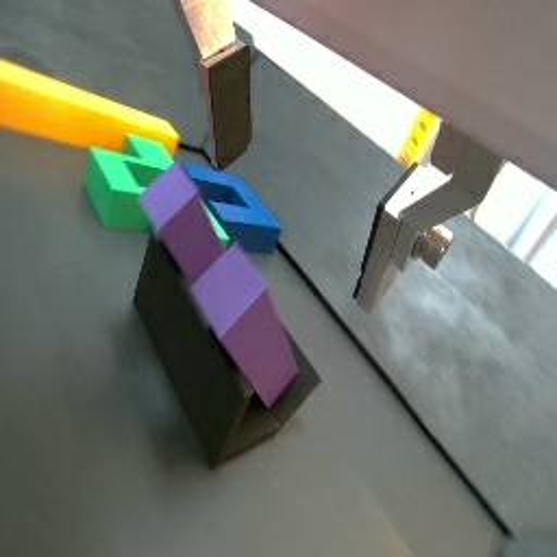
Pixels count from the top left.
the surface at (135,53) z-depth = 48.5 cm
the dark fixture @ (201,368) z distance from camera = 20.6 cm
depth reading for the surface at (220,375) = 19.4 cm
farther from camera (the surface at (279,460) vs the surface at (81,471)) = The surface at (279,460)
